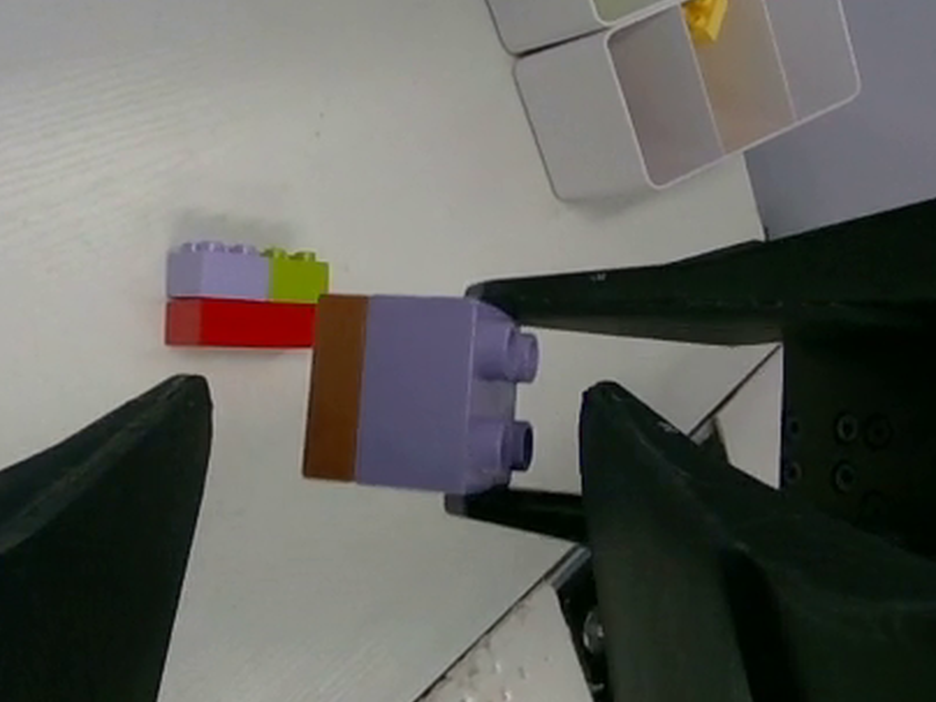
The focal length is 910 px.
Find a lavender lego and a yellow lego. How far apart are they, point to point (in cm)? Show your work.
Lavender lego: pixel (448, 360), depth ~ 14.2 cm
Yellow lego: pixel (705, 12), depth ~ 50.8 cm
Gap across the image ~ 23.0 cm
Depth gap = 50.8 - 14.2 = 36.6 cm
Total distance = sqrt(gap across the image**2 + depth gap**2) = sqrt(23.0**2 + 36.6**2) = 43.2 cm
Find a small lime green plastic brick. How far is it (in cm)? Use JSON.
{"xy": [300, 279], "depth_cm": 39.4}
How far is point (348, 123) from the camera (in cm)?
45.5
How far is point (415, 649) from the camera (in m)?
0.468
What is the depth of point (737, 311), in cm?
14.9
